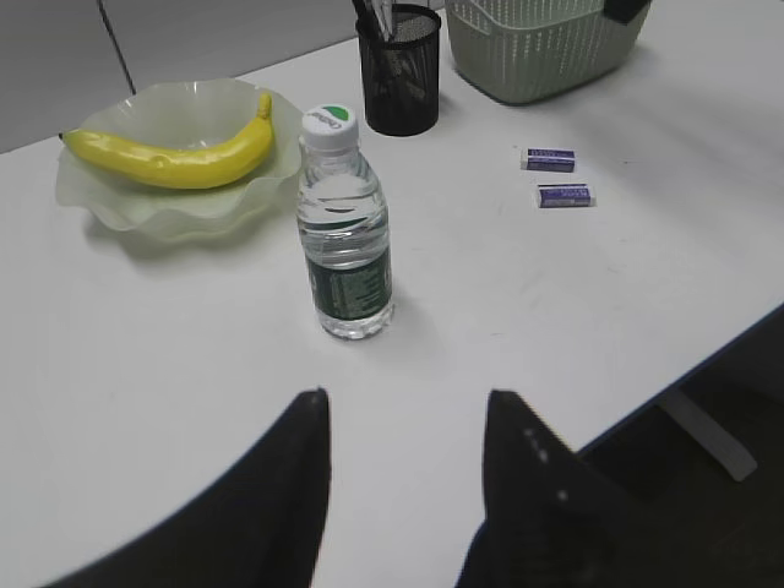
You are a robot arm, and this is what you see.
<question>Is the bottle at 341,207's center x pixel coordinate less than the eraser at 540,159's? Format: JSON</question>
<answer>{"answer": "yes"}</answer>
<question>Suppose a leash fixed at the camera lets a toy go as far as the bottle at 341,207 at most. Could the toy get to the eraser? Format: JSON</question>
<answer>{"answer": "no"}</answer>
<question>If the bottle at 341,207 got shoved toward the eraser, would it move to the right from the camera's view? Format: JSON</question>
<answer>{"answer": "yes"}</answer>
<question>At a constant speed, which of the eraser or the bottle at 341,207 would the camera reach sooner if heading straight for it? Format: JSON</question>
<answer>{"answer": "the bottle"}</answer>
